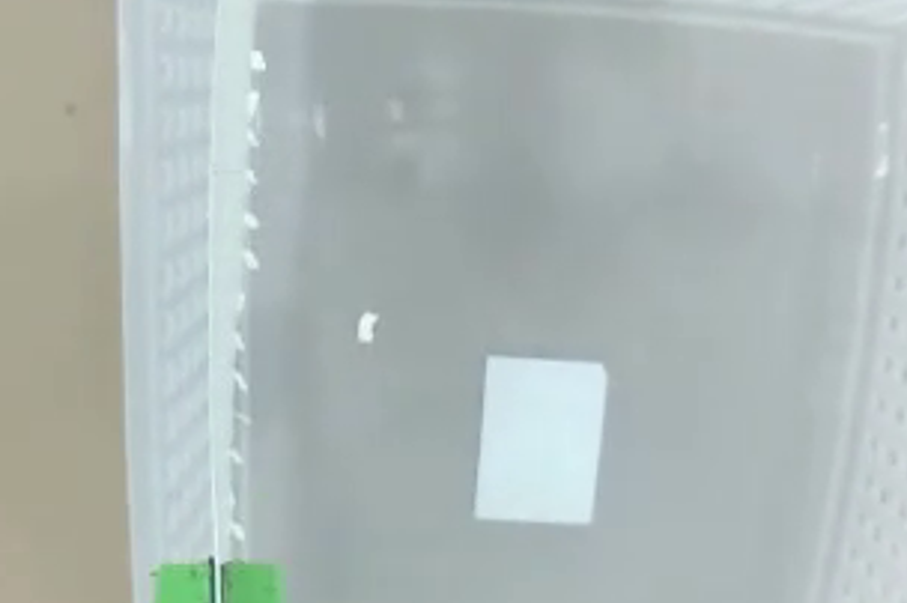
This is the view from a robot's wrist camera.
teleop here, will the small white label fit between the pads at 2 cm open? True or false?
=> False
At what distance from the camera does the small white label appear?
=> 30.9 cm
